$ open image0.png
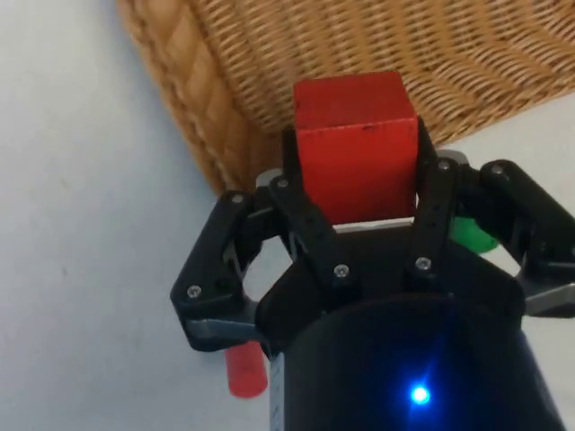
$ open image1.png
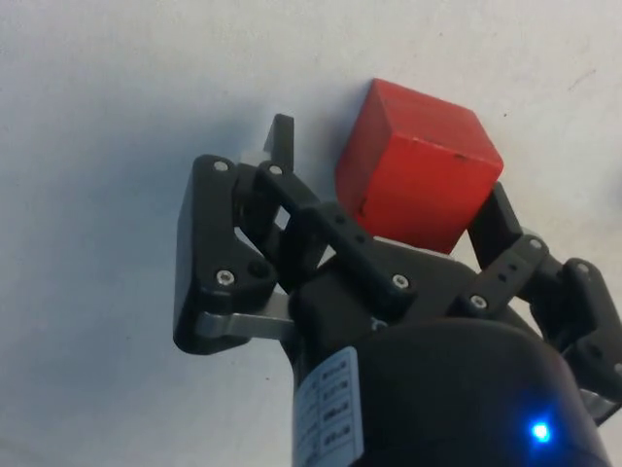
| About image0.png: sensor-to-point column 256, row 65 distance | 33.7 centimeters. |
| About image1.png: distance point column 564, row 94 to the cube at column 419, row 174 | 9.0 centimeters. |
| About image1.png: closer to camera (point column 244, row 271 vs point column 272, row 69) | Point column 244, row 271. |
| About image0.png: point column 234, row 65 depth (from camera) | 33.5 centimeters. |
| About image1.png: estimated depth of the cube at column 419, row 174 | 22.9 centimeters. |
